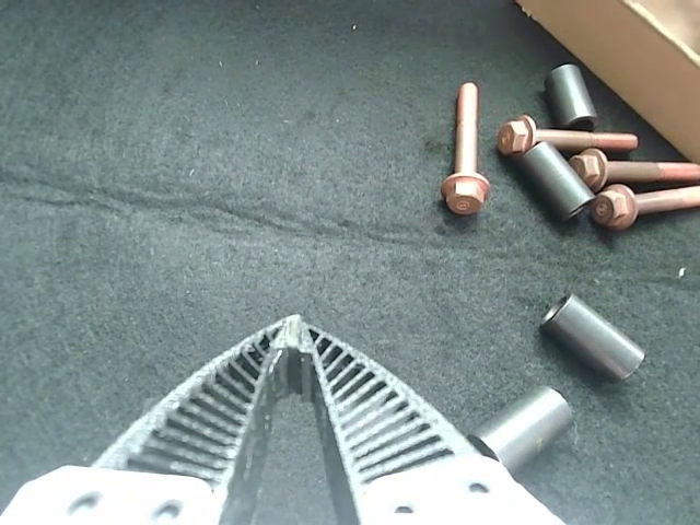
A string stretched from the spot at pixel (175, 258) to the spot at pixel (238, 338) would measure 0.040 m.
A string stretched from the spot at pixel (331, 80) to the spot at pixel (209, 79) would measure 0.057 m.
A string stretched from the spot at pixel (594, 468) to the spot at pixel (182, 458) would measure 0.156 m.
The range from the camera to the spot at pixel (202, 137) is 0.213 m.
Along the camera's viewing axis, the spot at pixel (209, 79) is 0.226 m out.
